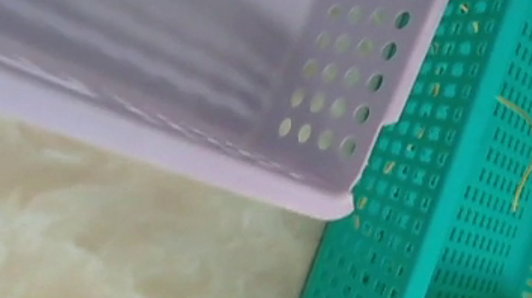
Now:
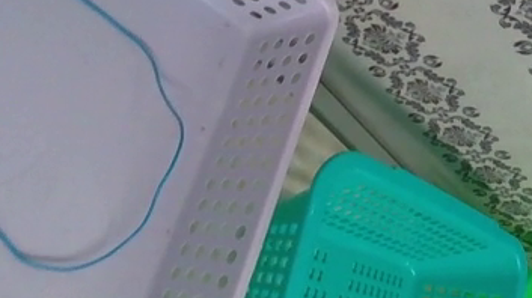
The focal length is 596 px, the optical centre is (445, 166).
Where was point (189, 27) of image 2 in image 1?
out of view
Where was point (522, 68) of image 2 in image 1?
out of view
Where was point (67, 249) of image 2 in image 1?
out of view
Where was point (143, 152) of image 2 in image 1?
out of view
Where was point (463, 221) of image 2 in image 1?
out of view
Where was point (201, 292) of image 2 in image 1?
out of view
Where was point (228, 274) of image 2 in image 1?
out of view
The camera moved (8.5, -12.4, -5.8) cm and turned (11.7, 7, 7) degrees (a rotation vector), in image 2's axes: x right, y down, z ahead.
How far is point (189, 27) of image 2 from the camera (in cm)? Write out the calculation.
In image 1: out of view, so can't triangulate
Estimated depth: about 38.3 cm
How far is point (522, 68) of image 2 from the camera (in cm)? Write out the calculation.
In image 1: out of view, so can't triangulate
Estimated depth: about 41.7 cm
